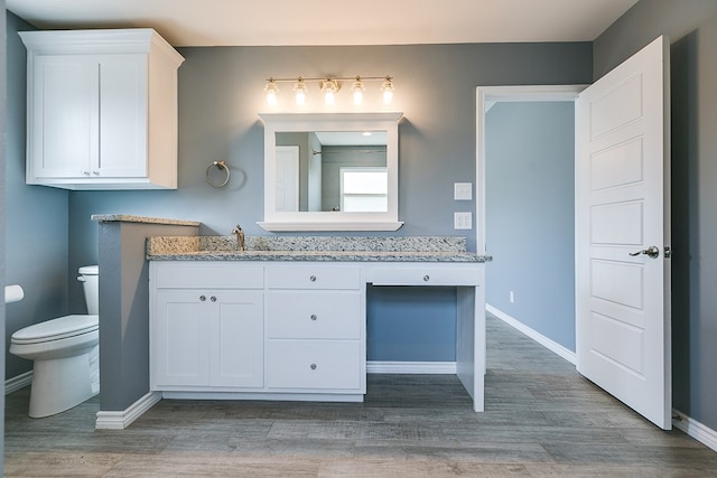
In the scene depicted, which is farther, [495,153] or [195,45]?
[495,153]

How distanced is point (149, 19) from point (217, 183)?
1060 mm

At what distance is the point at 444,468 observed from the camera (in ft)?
5.01

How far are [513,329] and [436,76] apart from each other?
2.60 meters

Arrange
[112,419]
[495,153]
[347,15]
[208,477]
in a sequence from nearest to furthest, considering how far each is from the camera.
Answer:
[208,477] → [112,419] → [347,15] → [495,153]

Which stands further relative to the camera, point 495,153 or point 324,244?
point 495,153

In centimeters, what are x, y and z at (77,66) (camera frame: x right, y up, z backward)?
(-173, 106, -231)

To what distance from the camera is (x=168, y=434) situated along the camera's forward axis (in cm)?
178

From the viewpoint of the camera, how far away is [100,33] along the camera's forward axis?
2.25m

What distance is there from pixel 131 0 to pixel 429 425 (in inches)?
112

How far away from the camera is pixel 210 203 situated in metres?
2.63

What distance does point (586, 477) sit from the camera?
4.85 feet

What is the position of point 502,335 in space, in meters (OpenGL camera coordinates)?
(1.38, -0.92, -3.59)

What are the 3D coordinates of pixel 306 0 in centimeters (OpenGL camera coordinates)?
(-30, 136, -213)

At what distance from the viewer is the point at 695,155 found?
5.88 ft

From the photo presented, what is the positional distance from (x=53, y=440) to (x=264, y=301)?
113cm

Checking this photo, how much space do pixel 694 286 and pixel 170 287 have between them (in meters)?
2.64

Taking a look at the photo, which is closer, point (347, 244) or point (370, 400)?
point (370, 400)

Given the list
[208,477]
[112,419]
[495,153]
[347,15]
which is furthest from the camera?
[495,153]

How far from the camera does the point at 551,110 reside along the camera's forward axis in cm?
315

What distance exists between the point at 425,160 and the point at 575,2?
121 centimetres

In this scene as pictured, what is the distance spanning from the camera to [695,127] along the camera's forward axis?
1787 millimetres

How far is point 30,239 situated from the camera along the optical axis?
7.82 feet
